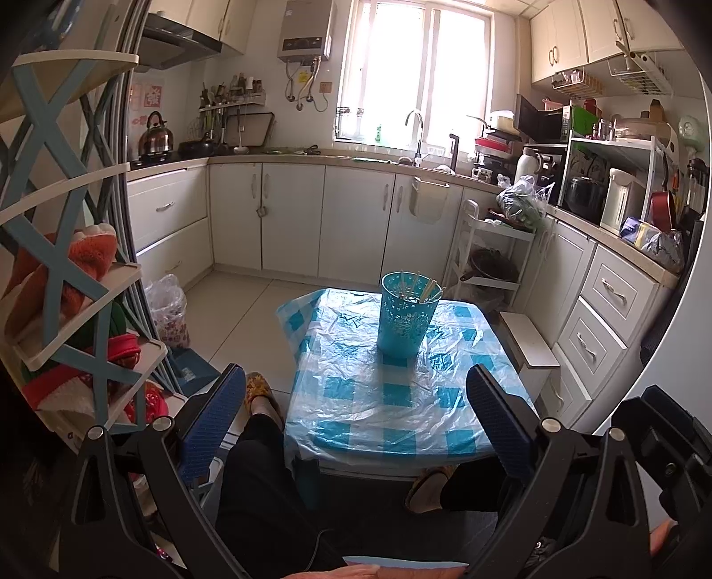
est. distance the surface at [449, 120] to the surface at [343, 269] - 4.4 ft
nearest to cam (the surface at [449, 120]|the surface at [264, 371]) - the surface at [264, 371]
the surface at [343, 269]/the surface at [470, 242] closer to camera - the surface at [470, 242]
